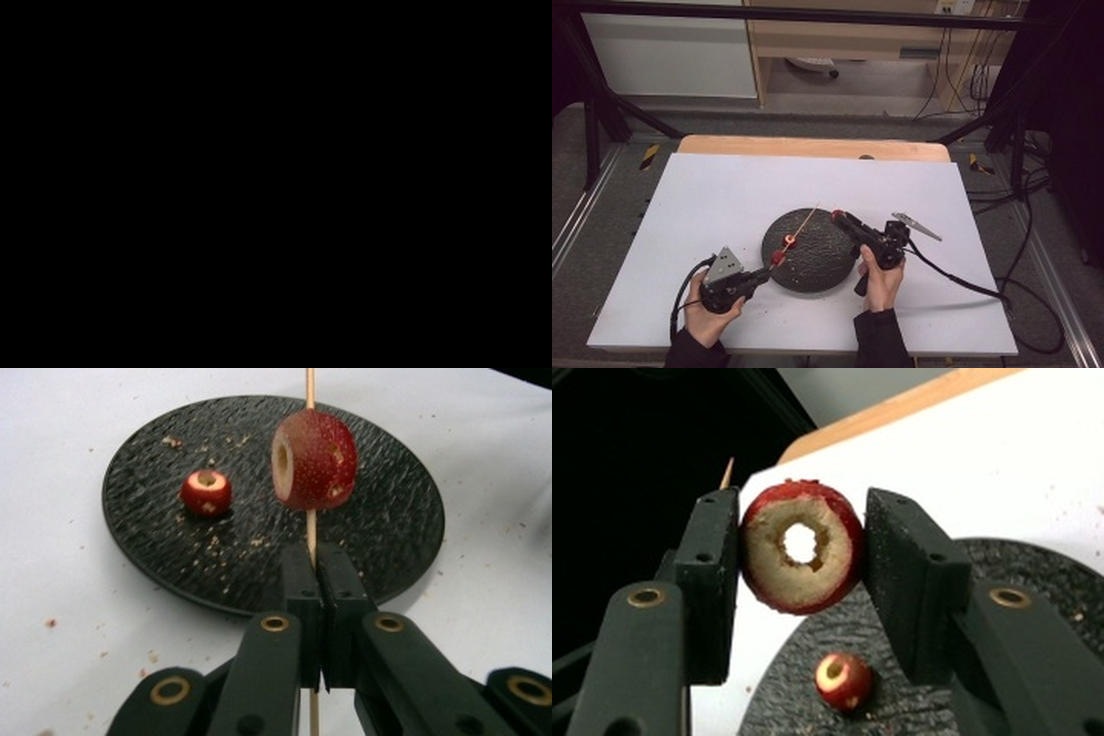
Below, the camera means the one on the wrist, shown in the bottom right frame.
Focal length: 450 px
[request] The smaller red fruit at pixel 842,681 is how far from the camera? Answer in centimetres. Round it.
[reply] 23 centimetres
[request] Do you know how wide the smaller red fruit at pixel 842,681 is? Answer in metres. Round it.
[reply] 0.03 metres
